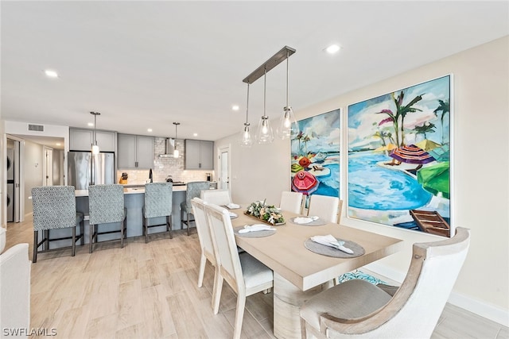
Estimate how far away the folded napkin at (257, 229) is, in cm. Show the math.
Endpoints: (238, 231), (275, 228)
Real span ≈ 32.7 cm
Apparent span = √((275 - 238)² + (231 - 228)²) = 37 px
Focal length ≈ 210 px
Distance = focal length × real span / apparent span = 210 × 32.7 / 37 = 185.6 cm
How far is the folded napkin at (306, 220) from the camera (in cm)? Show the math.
Endpoints: (293, 219), (318, 219)
Real span ≈ 25.7 cm
Apparent span = 318 - 293 = 25 px
Distance = focal length × real span / apparent span = 210 × 25.7 / 25 = 215.9 cm
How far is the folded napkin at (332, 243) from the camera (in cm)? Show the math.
Endpoints: (310, 237), (353, 252)
Real span ≈ 32.3 cm
Apparent span = √((353 - 310)² + (252 - 237)²) = 46 px
Distance = focal length × real span / apparent span = 210 × 32.3 / 46 = 147.5 cm
